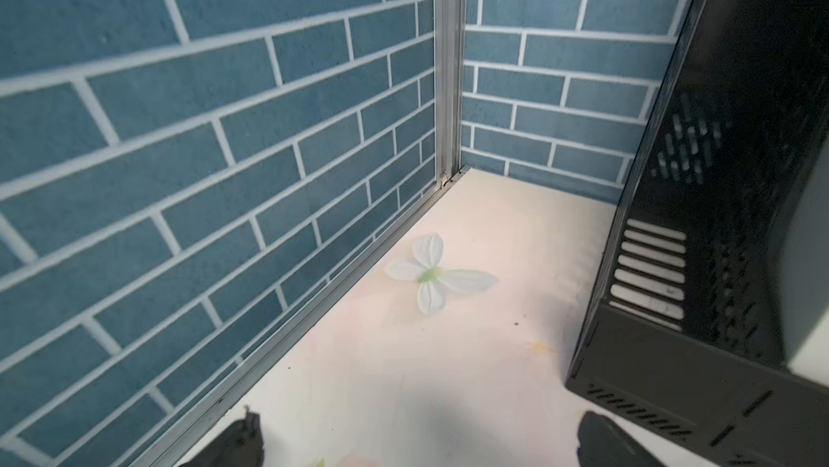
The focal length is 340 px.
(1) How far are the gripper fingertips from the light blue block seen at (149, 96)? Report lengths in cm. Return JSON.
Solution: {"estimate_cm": 24.2}
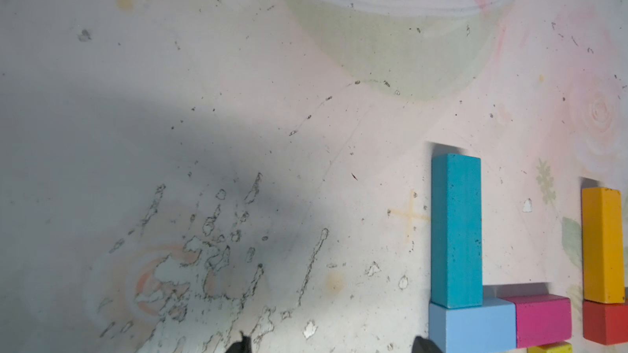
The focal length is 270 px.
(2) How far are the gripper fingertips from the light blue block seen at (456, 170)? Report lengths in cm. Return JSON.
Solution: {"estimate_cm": 12.0}
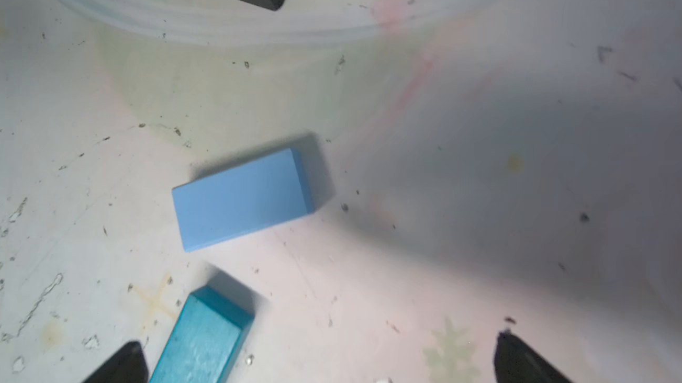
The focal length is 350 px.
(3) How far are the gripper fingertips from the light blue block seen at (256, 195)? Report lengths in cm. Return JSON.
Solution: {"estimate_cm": 7.5}
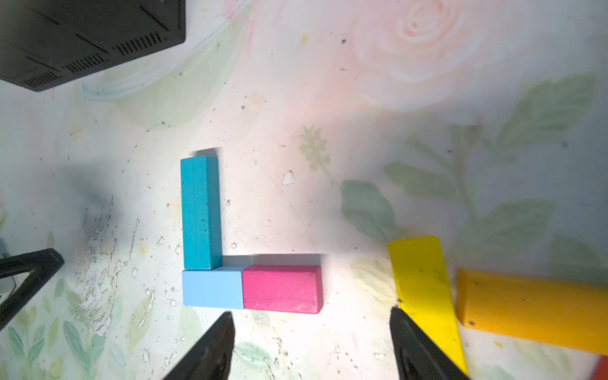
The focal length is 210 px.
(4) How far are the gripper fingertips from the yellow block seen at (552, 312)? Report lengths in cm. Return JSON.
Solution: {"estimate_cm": 12.7}
